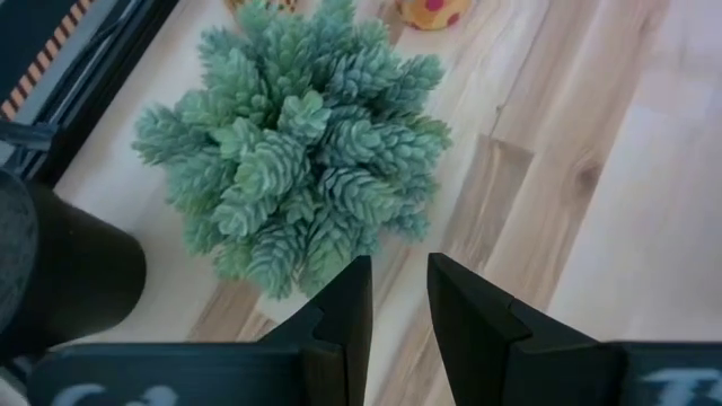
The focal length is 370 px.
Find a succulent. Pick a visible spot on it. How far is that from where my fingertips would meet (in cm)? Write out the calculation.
Where the fingertips would meet: pixel (398, 271), depth ≈ 11.0 cm
Succulent: pixel (306, 148), depth ≈ 15.2 cm
Forward = object depth − fingertip depth = 15.2 − 11.0 = 4.2 cm
Right of the fingertips ≈ -3.4 cm
Down from the fingertips ≈ -4.3 cm
Straight-line distance = √(forward² + right² + down²) = √(4.2² + (-3.4)² + (-4.3)²) = 6.9 cm
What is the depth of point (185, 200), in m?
0.171
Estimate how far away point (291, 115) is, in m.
0.142
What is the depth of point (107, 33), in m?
0.337
